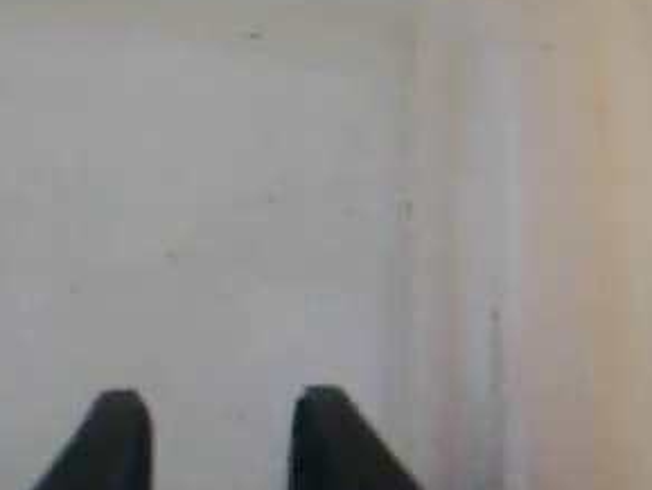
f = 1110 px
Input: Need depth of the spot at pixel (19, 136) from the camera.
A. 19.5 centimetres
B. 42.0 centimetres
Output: A. 19.5 centimetres
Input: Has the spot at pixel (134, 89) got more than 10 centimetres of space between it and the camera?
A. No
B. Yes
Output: B. Yes
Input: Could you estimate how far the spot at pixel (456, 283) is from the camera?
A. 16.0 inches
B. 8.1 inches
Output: B. 8.1 inches
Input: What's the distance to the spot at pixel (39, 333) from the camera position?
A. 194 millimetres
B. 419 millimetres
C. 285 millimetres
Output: A. 194 millimetres
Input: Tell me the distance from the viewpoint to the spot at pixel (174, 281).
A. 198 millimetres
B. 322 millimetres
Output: A. 198 millimetres
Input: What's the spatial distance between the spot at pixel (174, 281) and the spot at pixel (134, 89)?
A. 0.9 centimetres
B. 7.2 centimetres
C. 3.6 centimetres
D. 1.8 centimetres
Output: C. 3.6 centimetres
